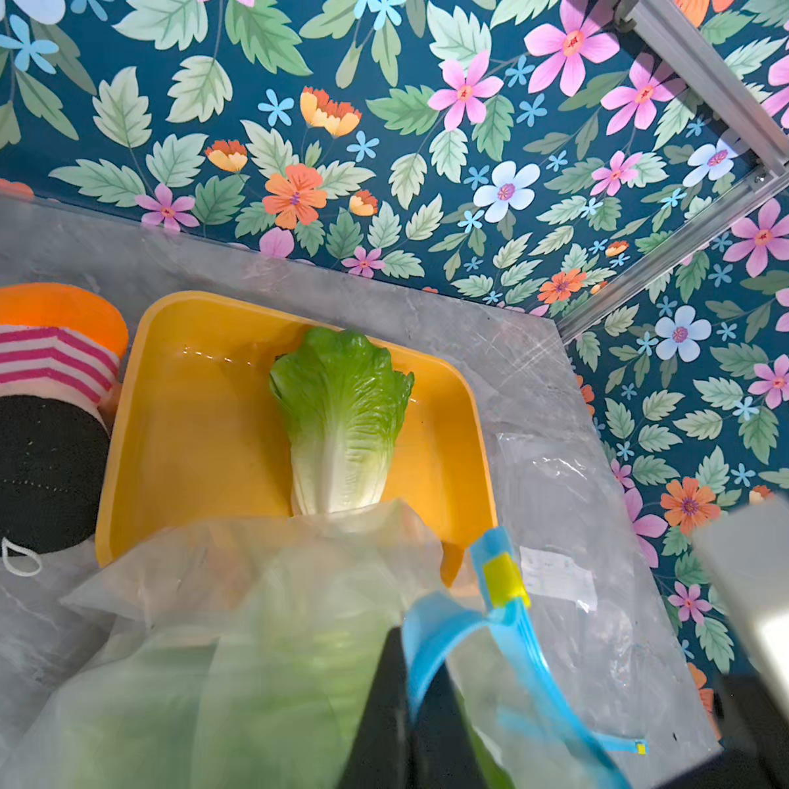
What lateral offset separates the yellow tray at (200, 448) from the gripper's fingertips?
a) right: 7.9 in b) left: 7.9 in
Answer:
b) left: 7.9 in
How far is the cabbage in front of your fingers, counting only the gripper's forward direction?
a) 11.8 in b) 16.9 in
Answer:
a) 11.8 in
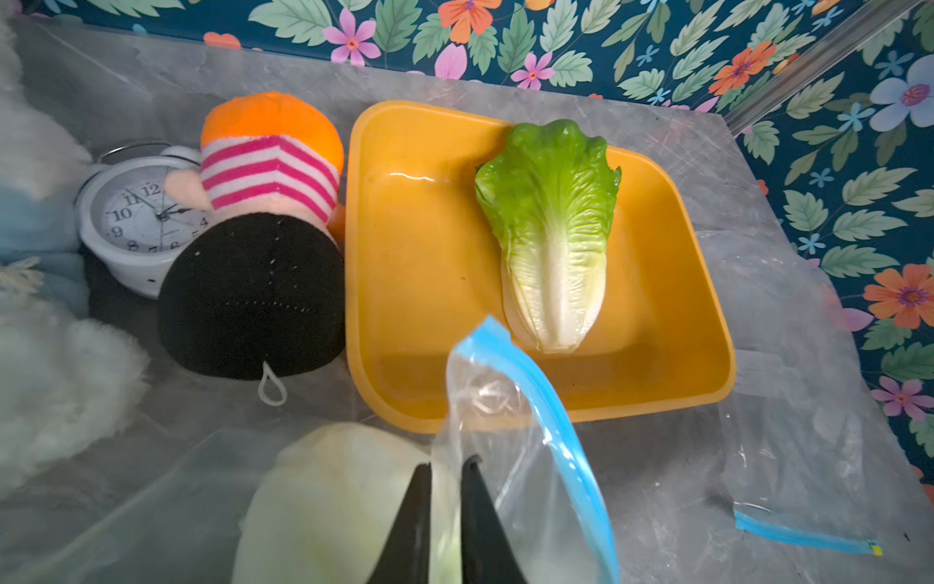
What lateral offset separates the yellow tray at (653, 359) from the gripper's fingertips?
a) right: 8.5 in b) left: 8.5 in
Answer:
a) right: 8.5 in
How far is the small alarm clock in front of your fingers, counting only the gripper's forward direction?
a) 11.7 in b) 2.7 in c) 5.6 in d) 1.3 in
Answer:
c) 5.6 in
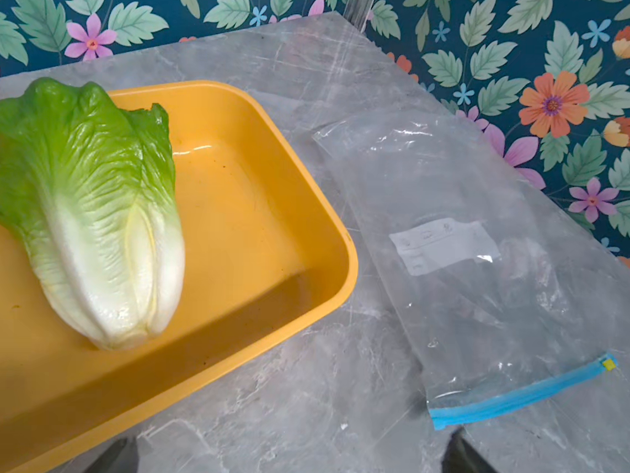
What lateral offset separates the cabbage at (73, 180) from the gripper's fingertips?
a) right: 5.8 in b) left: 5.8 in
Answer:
b) left: 5.8 in
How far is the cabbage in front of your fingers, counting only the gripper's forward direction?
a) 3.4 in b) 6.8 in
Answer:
b) 6.8 in
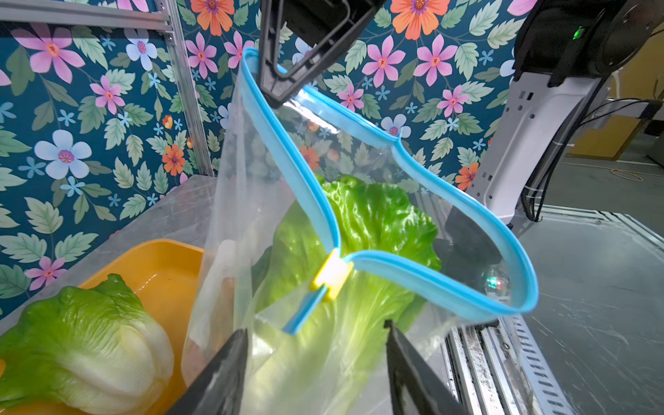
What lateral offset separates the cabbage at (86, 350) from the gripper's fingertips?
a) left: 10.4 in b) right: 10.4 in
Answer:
a) left: 10.4 in
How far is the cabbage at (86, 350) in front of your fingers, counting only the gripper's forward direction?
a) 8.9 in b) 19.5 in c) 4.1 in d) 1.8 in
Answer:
c) 4.1 in
